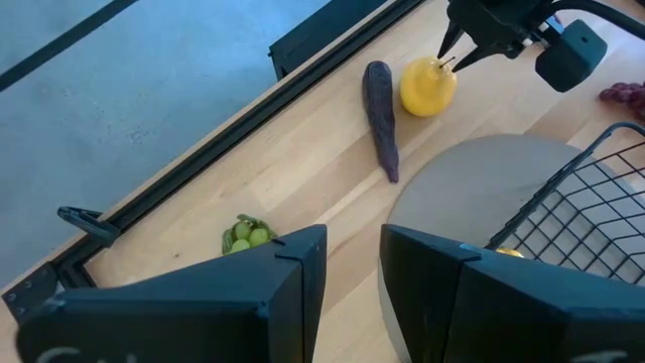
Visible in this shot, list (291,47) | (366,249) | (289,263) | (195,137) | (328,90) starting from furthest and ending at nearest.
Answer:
(195,137) > (291,47) > (328,90) > (366,249) > (289,263)

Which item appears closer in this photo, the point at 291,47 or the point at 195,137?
the point at 291,47

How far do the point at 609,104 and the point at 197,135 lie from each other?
1267 millimetres

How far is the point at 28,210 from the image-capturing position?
1.25 m

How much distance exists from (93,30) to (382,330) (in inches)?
69.45

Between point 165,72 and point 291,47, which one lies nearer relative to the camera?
point 291,47

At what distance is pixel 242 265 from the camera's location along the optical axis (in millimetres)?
61

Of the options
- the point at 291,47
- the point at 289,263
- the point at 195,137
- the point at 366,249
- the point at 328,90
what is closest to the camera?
the point at 289,263

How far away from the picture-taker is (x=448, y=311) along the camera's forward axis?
0.07m

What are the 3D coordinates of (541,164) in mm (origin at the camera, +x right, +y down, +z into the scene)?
(295, -27, 440)

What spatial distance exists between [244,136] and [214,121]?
978 millimetres

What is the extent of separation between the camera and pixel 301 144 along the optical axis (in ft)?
1.46

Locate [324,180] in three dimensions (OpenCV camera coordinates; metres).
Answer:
(-0.002, -0.005, 0.434)

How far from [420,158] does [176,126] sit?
3.849 ft

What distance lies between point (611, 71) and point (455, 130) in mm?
257

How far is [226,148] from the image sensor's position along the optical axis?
0.44 m

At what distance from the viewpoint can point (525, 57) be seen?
1.568 feet

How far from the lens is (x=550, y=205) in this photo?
428mm

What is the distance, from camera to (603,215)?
1.392 feet

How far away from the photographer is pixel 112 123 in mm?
1340

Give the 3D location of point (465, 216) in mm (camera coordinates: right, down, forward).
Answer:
(182, 41, 423)

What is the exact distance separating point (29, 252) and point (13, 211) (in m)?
0.19
